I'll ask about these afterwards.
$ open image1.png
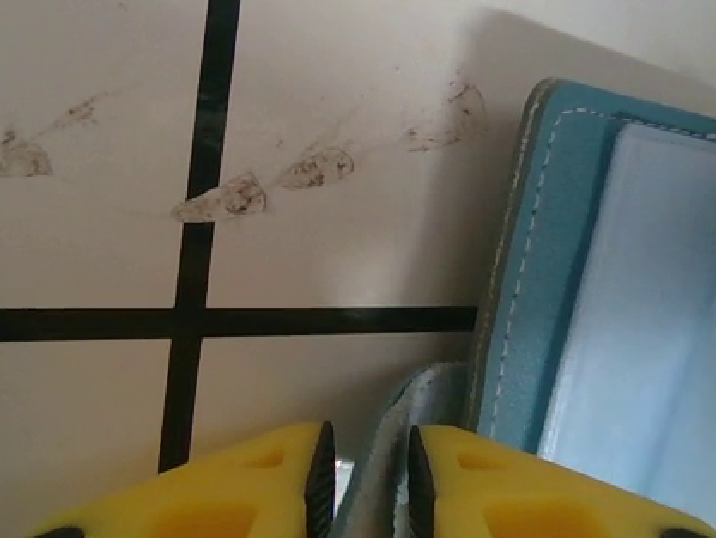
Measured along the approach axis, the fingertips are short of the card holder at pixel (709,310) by 2.7 cm.
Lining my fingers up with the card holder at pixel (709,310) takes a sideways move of 5.8 cm to the right.
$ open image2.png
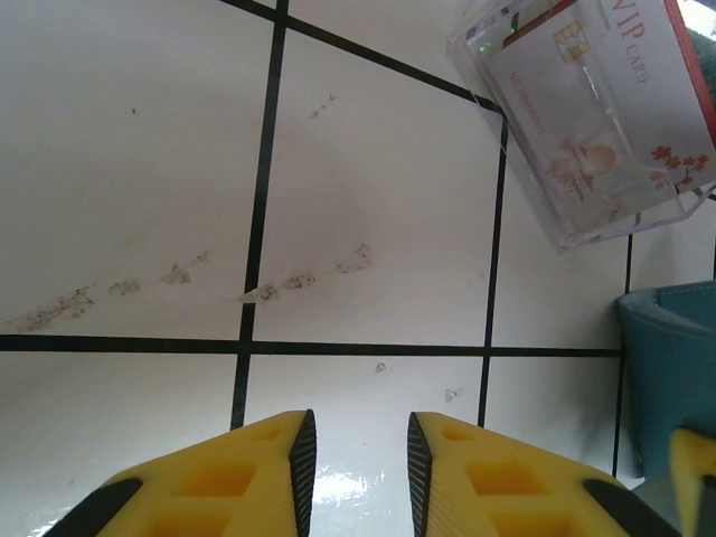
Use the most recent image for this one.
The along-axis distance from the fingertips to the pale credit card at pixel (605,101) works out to 10.3 cm.
